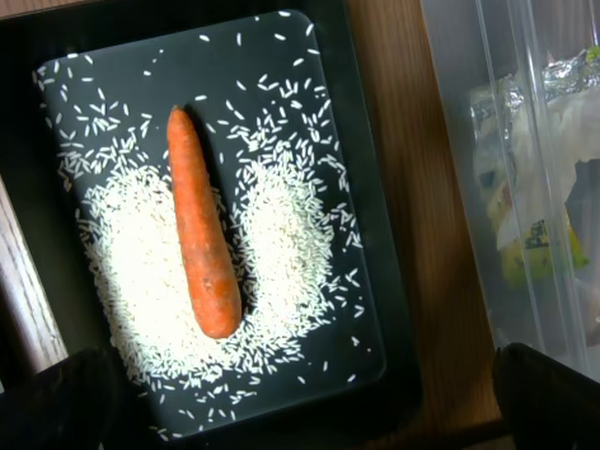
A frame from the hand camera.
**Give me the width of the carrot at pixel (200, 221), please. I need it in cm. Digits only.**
2.4

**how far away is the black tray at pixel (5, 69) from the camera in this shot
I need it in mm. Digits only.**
216

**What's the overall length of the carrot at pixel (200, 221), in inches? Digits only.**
5.4

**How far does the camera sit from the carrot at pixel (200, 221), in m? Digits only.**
0.238

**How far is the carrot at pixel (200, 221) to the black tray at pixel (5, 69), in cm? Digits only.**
12.9

